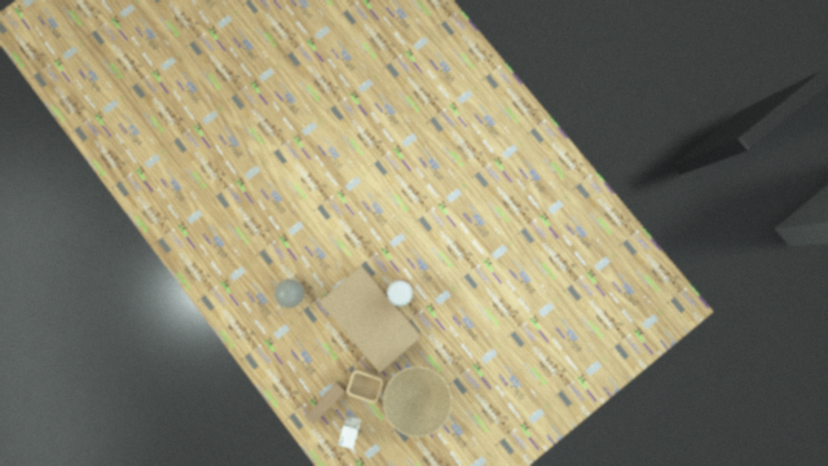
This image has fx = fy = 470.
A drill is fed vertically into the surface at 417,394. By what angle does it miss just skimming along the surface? 90 degrees
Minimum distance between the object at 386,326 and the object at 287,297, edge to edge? 3.8cm
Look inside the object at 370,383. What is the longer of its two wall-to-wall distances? 6.3cm
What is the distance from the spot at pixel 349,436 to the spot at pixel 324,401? 9.8cm
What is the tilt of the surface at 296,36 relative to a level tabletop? 0 degrees
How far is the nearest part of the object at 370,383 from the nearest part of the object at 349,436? 5.2cm
